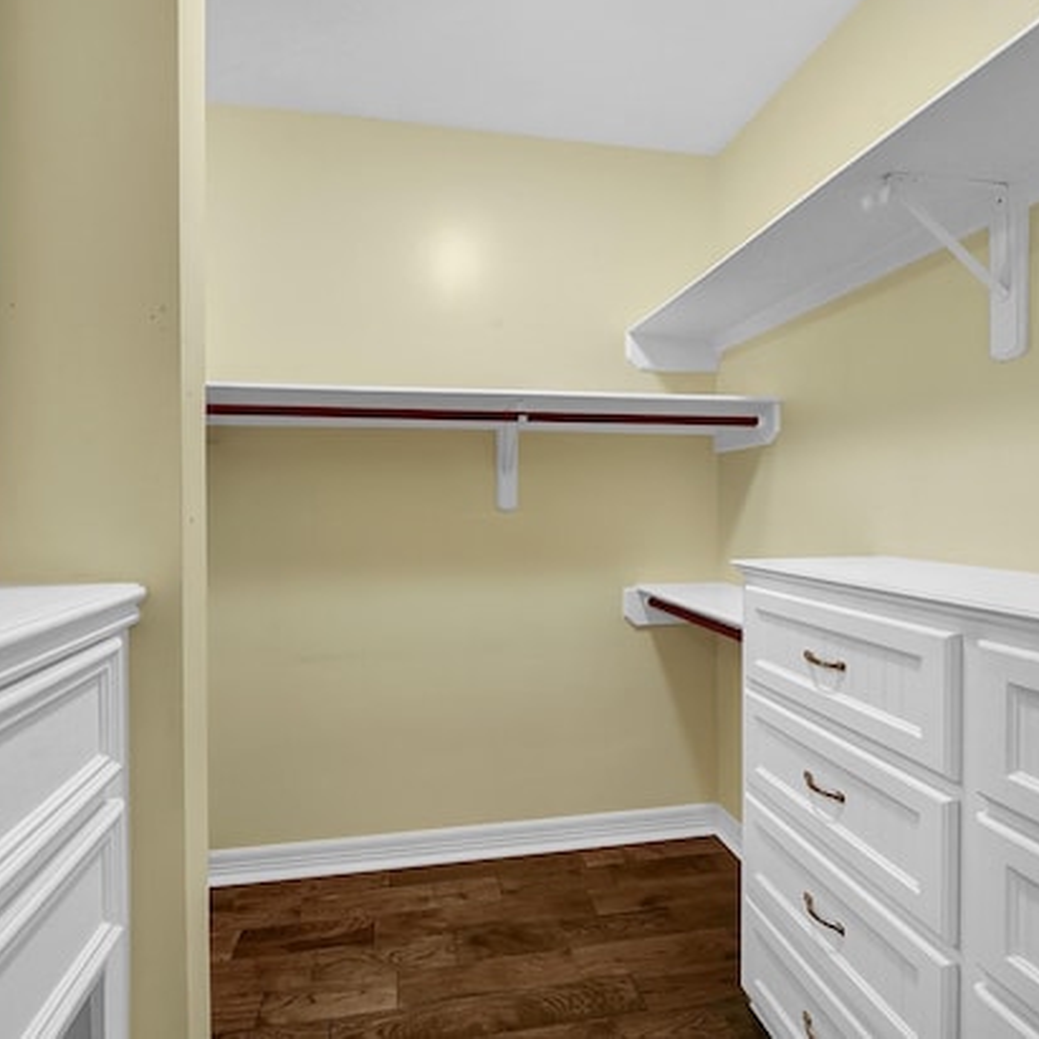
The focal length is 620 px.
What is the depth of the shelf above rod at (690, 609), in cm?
188.2
